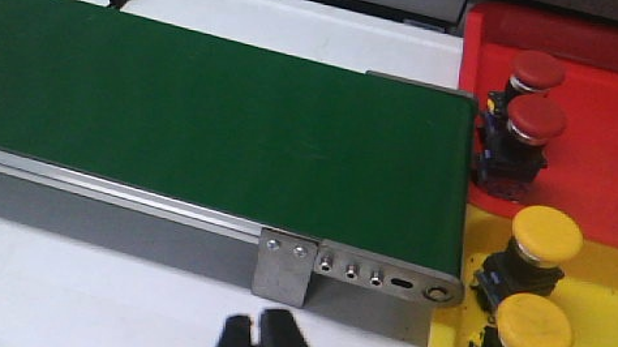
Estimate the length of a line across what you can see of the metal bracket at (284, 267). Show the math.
Physical size ~ 3.3 cm
Endpoints: (257, 260), (311, 275)
Size in pixels = sqrt((311 - 257)**2 + (275 - 260)**2) = 56 px
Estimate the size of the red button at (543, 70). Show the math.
Physical size ~ 3.5 cm
Endpoints: (513, 70), (563, 70)
Size in pixels = 563 - 513 = 50 px
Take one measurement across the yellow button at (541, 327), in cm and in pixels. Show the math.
Physical size ~ 3.6 cm
Endpoints: (498, 334), (569, 323)
Size in pixels = sqrt((569 - 498)**2 + (334 - 323)**2) = 72 px
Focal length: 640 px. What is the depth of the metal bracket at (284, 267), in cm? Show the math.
Distance from the camera = focal length * physical size / size in pixels = 640 * 3.3 / 56 = 37.7 cm
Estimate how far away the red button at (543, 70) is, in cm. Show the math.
Distance from the camera = focal length * physical size / size in pixels = 640 * 3.5 / 50 = 44.8 cm
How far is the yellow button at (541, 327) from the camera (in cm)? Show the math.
Distance from the camera = focal length * physical size / size in pixels = 640 * 3.6 / 72 = 32.0 cm
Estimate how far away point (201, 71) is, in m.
0.430
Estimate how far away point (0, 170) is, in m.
0.379
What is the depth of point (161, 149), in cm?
38.3
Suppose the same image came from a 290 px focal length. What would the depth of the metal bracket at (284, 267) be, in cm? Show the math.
Distance from the camera = focal length * physical size / size in pixels = 290 * 3.3 / 56 = 17.1 cm
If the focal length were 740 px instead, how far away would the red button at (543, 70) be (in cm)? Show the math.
Distance from the camera = focal length * physical size / size in pixels = 740 * 3.5 / 50 = 51.8 cm
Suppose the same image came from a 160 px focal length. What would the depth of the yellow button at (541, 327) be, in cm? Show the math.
Distance from the camera = focal length * physical size / size in pixels = 160 * 3.6 / 72 = 8.0 cm
